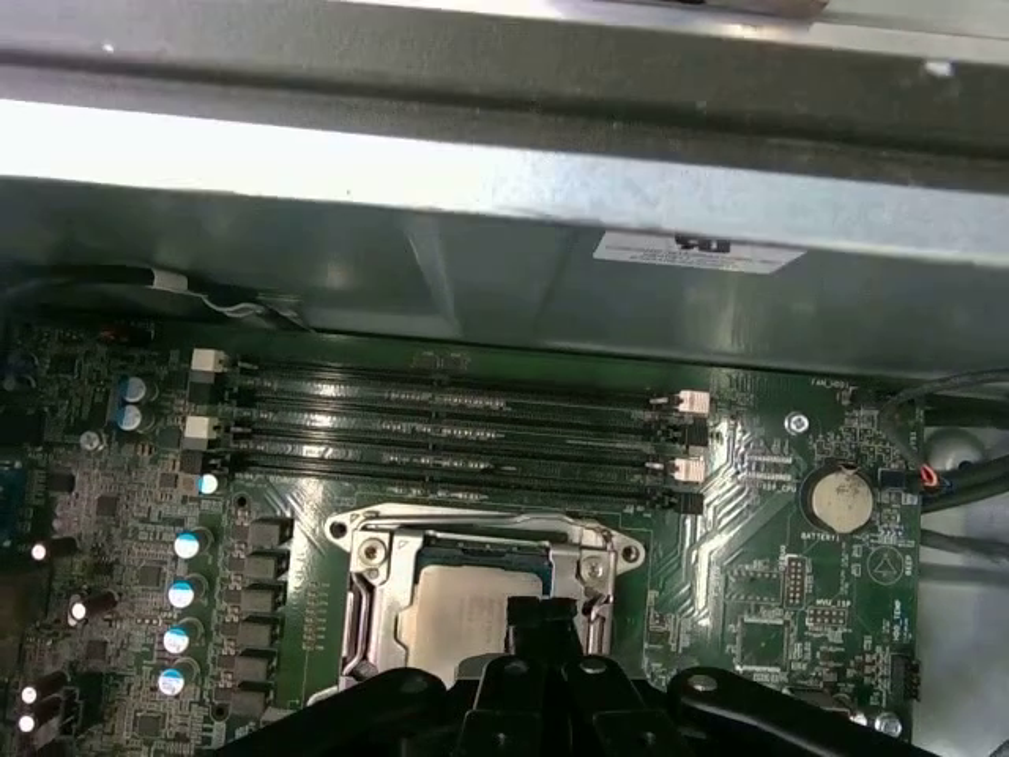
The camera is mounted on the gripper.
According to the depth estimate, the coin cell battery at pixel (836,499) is 0.199 m from the camera.
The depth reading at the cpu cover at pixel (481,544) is 0.197 m.
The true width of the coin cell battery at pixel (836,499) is 0.023 m.
